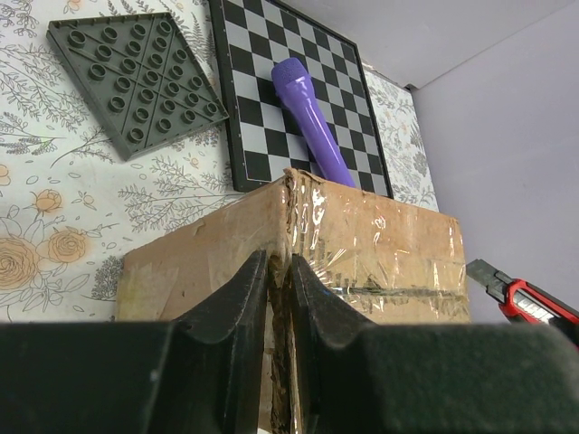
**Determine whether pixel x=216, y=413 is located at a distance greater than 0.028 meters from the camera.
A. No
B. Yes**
B

